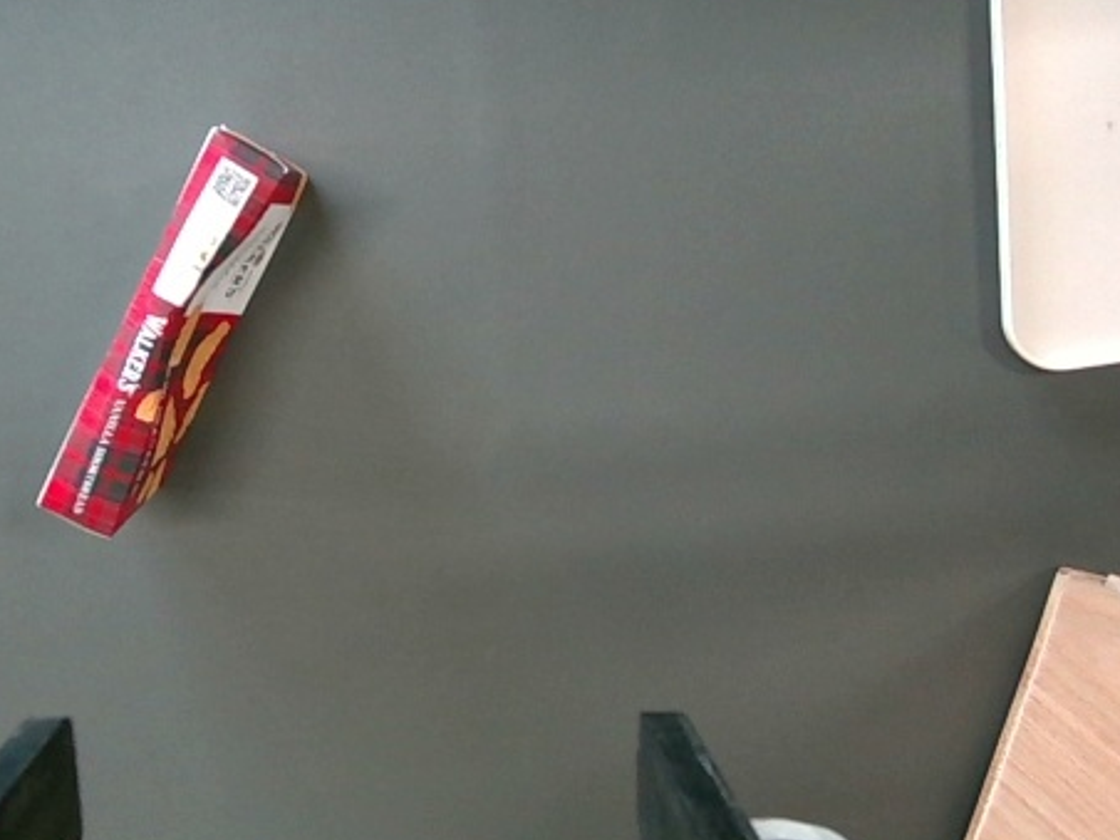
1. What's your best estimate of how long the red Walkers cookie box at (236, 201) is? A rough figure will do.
21 centimetres.
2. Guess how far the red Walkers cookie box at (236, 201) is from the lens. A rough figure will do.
45 centimetres.
